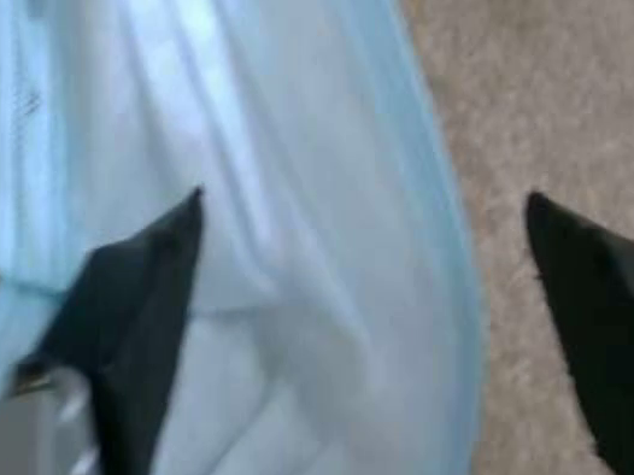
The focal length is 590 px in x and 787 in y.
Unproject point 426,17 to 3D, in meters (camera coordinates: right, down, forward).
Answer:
(0.050, -0.075, 0.266)

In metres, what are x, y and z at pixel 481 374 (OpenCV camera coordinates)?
(0.056, 0.035, 0.198)

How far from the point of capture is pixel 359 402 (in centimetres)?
16.3

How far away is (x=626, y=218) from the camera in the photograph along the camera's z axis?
0.893ft

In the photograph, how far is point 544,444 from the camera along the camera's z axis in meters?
0.200

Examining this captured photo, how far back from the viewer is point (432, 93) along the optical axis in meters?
0.246

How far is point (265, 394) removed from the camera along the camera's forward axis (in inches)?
5.92

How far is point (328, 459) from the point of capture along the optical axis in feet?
0.504

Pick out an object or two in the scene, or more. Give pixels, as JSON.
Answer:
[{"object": "pale face mask", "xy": [268, 168]}]

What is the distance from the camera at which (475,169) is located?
9.43 inches

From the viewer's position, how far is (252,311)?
15.5cm
